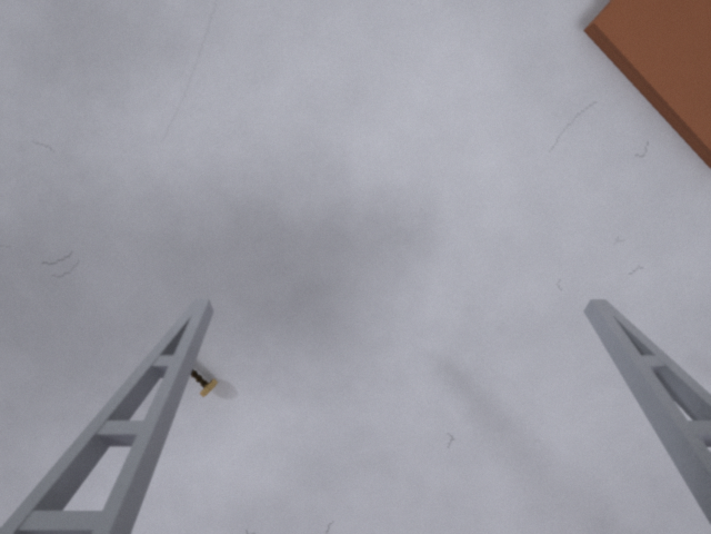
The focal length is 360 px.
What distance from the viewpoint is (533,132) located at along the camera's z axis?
0.13 meters

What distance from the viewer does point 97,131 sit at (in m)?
0.13

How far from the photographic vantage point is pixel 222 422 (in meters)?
0.15

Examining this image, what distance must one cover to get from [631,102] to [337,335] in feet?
0.44

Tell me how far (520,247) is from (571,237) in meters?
0.02

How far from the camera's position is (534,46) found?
0.12 m

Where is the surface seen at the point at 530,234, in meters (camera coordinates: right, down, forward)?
(0.065, -0.012, 0.135)

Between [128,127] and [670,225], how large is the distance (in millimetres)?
199

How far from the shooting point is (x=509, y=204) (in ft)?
0.44

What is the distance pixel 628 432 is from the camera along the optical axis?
14.9 cm

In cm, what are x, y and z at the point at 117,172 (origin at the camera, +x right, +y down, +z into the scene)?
(-8.5, -3.3, 12.9)

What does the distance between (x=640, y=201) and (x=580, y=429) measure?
0.303 ft

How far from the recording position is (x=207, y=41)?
0.402ft

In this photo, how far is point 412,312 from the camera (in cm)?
13.9

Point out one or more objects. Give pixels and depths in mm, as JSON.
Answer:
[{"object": "bolt", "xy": [203, 383], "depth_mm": 138}]

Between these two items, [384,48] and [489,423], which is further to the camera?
[489,423]
